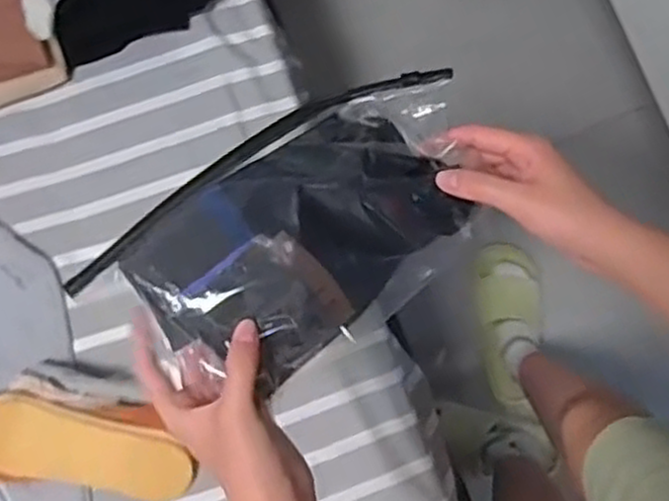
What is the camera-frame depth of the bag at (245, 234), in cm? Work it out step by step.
Edge pixels: (147, 307), (451, 70)
Physical size across the line of sight ≈ 23.2 cm
Size in the image = √((451 - 147)² + (307 - 70)²) = 385 px
Focal length ≈ 750 px
Depth = focal length × physical size / size in the image = 750 × 23.2 / 385 = 45.2 cm
